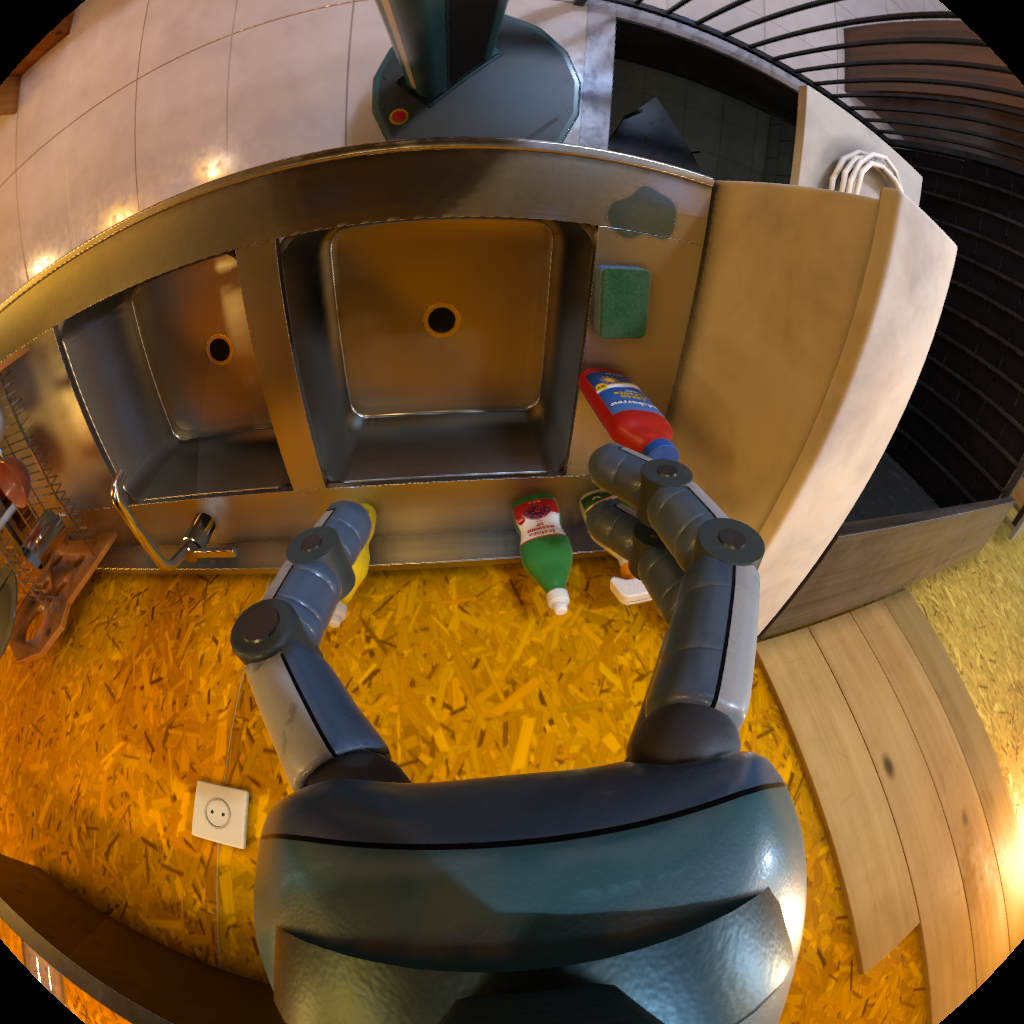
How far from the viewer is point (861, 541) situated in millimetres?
426

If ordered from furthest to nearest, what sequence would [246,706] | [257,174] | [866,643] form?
[866,643] > [246,706] > [257,174]

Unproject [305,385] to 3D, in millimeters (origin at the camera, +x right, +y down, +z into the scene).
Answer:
(-302, -185, 515)

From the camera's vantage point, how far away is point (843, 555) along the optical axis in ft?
1.439

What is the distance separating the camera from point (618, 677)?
0.540 meters

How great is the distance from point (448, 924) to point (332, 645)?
2.035ft

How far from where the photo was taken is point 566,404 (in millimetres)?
629

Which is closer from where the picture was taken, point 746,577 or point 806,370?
point 746,577

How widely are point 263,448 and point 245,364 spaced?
0.599ft

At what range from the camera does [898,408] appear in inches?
10.80

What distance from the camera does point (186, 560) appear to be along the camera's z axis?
0.555 m

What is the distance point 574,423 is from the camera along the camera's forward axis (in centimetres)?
59.7

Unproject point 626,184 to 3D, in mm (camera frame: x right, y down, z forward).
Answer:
(140, -402, 364)

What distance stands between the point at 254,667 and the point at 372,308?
0.735 meters

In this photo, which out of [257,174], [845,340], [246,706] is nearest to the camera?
[845,340]

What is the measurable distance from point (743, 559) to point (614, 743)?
506 mm

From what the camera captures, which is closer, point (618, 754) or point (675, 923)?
point (675, 923)

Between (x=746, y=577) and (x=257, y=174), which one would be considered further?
(x=257, y=174)

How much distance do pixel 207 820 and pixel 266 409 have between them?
2.520 ft

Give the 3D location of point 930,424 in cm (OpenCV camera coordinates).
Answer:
(164.0, -34.3, 93.0)

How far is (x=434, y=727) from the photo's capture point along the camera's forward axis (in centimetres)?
47.4

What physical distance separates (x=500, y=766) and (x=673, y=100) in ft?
14.626

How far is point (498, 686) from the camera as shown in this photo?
1.726ft
